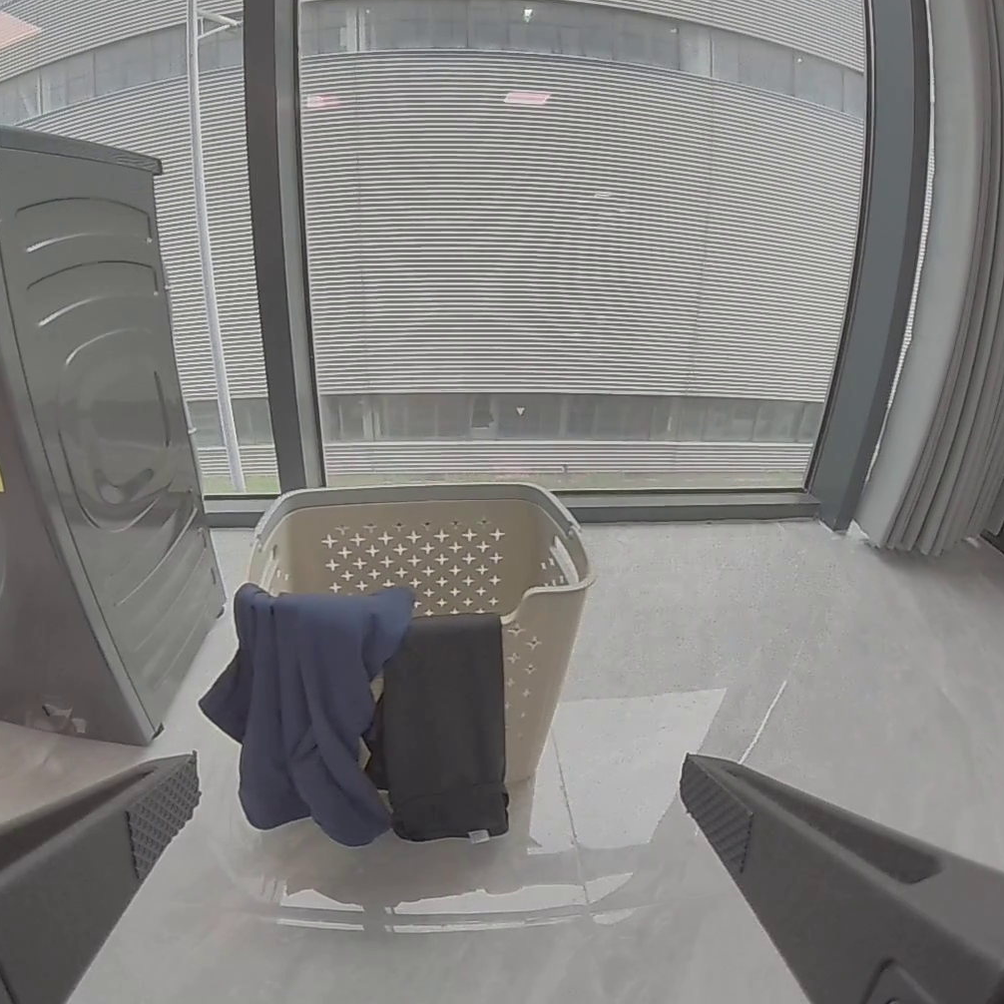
Prompt: Quick check: width of the dark grey garment located at (435,738)?
Response: Roughly 0.142 m.

